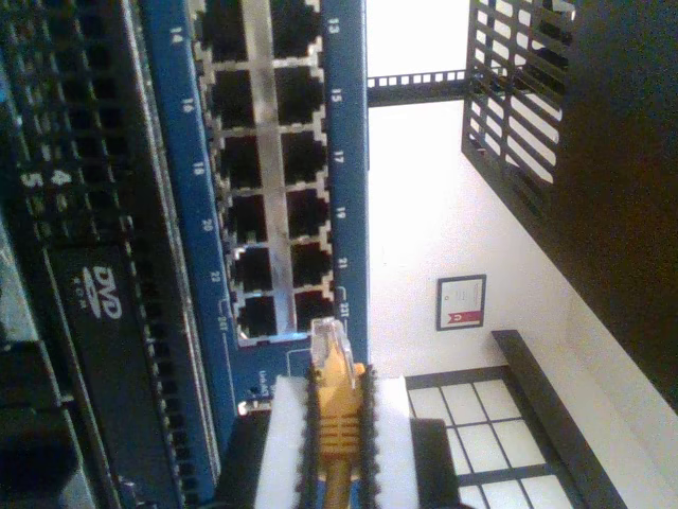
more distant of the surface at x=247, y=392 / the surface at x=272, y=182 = The surface at x=247, y=392.
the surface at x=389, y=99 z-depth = 93.8 cm.
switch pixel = x=282, y=170
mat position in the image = No mat in view.
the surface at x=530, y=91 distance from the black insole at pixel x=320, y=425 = Not visible.
